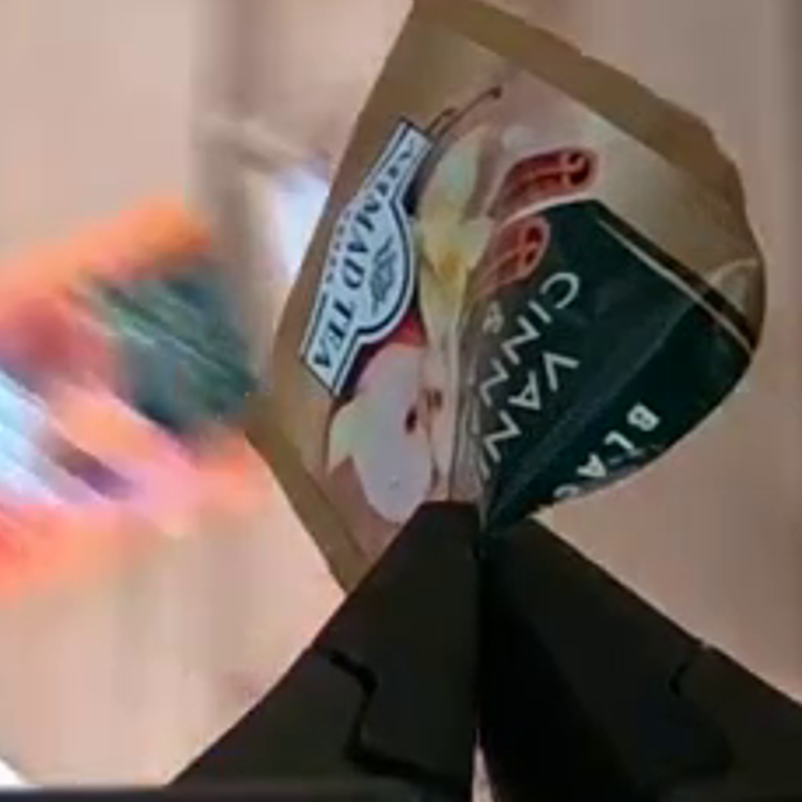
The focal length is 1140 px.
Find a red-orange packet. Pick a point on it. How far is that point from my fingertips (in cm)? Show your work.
Where the fingertips would meet: at (487, 543), depth ≈ 10.9 cm
Red-orange packet: at (71, 379), depth ≈ 24.8 cm
Ahead = object depth - fingertip depth = 24.8 - 10.9 = 13.9 cm
Right of the fingertips ≈ -7.8 cm
Down from the fingertips ≈ -1.2 cm
Total distance = sqrt(ahead^2 + right^2 + down^2) = sqrt(13.9^2 + (-7.8)^2 + (-1.2)^2) = 16.0 cm
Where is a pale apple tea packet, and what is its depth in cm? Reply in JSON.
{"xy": [523, 309], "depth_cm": 11.0}
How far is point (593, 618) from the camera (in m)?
0.078
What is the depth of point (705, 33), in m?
0.263
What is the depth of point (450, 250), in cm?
12.1
